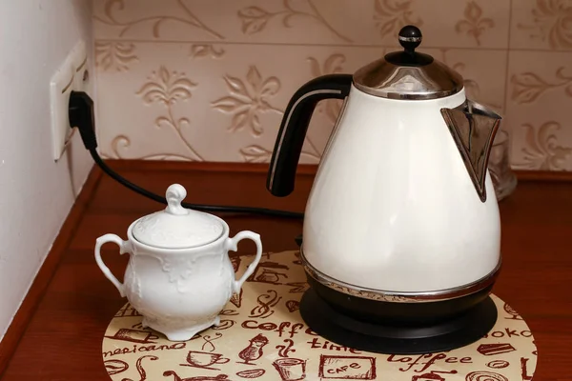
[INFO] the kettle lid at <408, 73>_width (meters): 0.081
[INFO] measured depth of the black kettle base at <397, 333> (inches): 45.2
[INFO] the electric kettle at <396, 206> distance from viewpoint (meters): 1.101
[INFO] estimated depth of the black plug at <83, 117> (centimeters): 135.4
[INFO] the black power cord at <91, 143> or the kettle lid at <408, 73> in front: kettle lid
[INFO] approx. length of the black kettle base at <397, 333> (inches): 5.9
